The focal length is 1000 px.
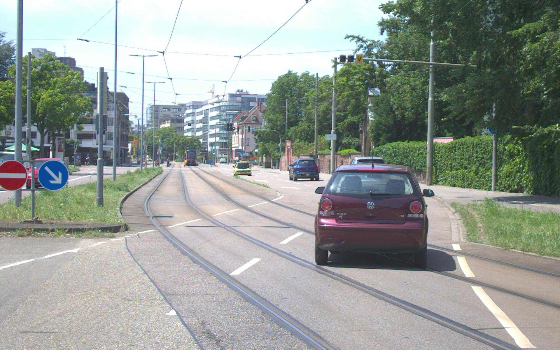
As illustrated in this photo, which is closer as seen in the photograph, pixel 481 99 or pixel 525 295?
pixel 525 295

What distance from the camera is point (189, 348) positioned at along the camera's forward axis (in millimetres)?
7949

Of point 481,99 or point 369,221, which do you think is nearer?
point 369,221

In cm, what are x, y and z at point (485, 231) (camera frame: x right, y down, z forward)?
(424, 121, 2041)

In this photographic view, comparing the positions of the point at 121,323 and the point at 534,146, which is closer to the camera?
the point at 121,323

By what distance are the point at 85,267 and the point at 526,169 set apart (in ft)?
101

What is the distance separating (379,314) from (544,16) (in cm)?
2499

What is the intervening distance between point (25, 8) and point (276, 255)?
33.4 feet

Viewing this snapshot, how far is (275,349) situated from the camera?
26.0ft

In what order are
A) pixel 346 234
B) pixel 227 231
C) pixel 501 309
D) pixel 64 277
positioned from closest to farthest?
pixel 501 309 → pixel 64 277 → pixel 346 234 → pixel 227 231

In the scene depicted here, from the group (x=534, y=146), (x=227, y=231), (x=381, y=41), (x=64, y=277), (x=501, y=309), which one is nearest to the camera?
(x=501, y=309)

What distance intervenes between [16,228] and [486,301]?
34.8 ft

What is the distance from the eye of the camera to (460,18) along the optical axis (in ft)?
115

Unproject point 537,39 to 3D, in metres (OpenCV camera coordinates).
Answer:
(8.35, -4.24, 32.21)

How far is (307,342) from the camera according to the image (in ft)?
27.2

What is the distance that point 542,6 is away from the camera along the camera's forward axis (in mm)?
35004

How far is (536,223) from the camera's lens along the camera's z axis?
853 inches

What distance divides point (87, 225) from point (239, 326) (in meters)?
10.8

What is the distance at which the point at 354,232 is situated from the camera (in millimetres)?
13398

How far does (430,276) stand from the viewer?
42.9 feet

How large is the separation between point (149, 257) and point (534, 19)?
2144cm

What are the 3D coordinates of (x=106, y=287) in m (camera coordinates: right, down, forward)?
(-1.95, 1.31, 11.37)

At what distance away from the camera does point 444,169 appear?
5440 centimetres
